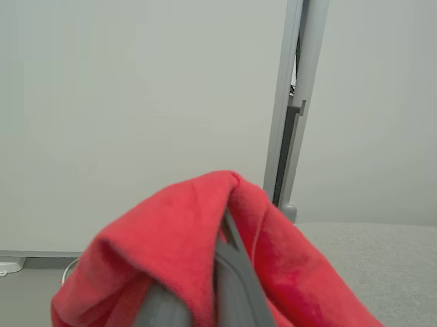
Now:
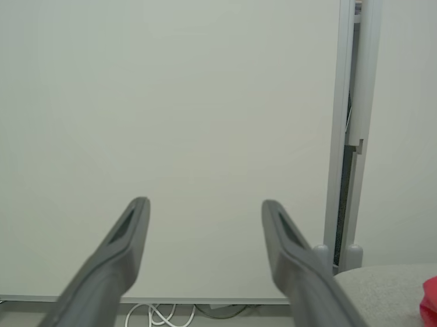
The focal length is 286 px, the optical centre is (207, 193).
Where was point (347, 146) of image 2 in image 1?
[290, 107]
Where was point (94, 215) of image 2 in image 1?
[24, 165]
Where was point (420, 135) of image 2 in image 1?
[360, 99]
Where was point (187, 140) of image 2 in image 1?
[125, 87]
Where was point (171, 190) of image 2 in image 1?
[109, 141]
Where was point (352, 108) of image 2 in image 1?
[298, 67]
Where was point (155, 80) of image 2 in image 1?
[88, 14]
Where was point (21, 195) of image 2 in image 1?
out of view
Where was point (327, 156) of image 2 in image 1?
[270, 115]
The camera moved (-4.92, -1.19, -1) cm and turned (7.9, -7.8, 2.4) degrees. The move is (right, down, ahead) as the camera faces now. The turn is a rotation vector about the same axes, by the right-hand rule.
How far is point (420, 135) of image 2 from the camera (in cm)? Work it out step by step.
In image 1: (360, 99)
Lens distortion: too large to triangulate
Depth by eye ≈ 59.4 cm
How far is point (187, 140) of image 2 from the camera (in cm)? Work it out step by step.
In image 1: (125, 87)
Lens distortion: small
With the camera's turn undone = (125, 87) rotated by (-7.9, 7.8, -2.4) degrees = (165, 135)
Parallax in x = 165 − 187 = -22 px
Pixels from centre = 165 − 207 = -42 px
Depth = (focal length × move right − pixels from centre × move ahead) ÷ parallax = (286 × (-4.92) − (-42) × (-1)) ÷ (-22) = (-1407.12 − 42) ÷ (-22) = -1449.12 ÷ (-22) = 65.9 cm
